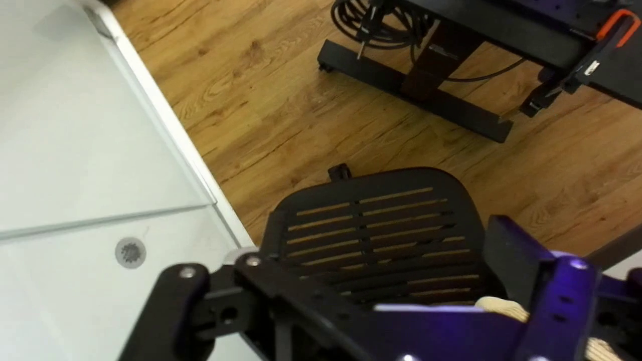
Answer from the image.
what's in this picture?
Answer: A wrist camera looks down past dark gripper parts at a black slatted chair, with a white surface on the left and a dark table with a clamp and coiled cable at the top right.
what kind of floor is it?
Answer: Wood-look planks
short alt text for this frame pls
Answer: Robot wrist view of a slatted black chair
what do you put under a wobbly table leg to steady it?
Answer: A folded piece of cardboard
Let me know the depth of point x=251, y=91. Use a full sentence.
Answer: Looking through the camera, point x=251, y=91 is about 118.3 cm away.
